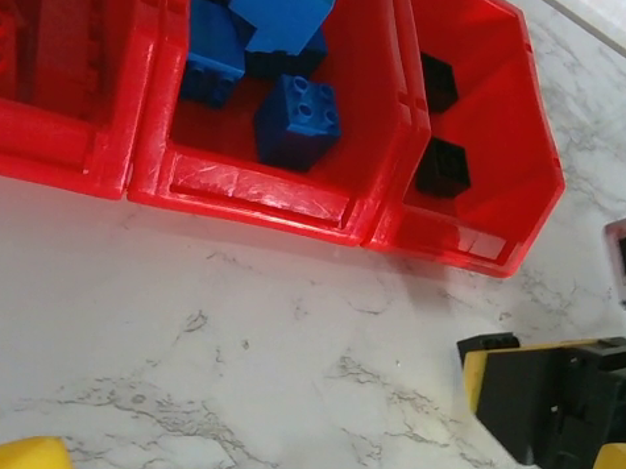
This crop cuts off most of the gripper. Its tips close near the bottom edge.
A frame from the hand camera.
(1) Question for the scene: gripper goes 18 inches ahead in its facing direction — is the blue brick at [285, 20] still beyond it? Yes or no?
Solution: No
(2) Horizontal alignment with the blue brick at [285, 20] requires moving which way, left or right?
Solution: left
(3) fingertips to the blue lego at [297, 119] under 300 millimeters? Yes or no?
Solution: Yes
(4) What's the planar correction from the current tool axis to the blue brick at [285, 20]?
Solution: 0.9 inches left, 2.8 inches up
